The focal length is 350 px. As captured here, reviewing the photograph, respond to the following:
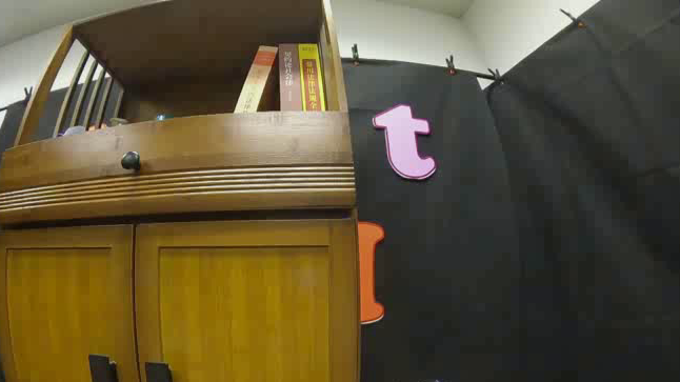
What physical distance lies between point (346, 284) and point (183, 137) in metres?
0.312

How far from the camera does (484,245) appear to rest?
3.158 feet

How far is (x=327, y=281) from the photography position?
39.4 centimetres

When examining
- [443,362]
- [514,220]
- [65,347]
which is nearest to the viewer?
[65,347]

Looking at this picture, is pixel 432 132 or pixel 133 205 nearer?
pixel 133 205

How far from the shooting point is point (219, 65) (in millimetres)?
845

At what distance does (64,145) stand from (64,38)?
44.6 centimetres

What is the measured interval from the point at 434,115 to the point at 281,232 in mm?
902

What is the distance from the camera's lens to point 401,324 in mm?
867

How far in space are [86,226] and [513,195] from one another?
1.146 meters

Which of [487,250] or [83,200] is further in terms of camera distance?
[487,250]

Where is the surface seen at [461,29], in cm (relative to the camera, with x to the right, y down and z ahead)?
(76.2, -111.7, 171.8)

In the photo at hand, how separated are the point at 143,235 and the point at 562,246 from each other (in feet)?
3.340

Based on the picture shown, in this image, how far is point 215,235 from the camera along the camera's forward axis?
0.393 meters

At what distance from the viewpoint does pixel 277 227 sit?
1.335ft

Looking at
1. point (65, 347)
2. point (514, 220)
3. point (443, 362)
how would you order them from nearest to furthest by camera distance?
point (65, 347) < point (443, 362) < point (514, 220)

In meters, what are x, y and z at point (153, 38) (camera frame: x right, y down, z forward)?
(-0.434, -0.470, 0.681)

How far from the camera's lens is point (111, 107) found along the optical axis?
0.825m

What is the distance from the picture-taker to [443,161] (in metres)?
1.058

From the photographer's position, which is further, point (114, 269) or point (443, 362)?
point (443, 362)

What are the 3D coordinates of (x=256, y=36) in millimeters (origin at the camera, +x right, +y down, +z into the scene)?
(-183, -450, 748)

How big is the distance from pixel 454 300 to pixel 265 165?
2.466ft

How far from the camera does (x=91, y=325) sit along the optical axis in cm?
32.7
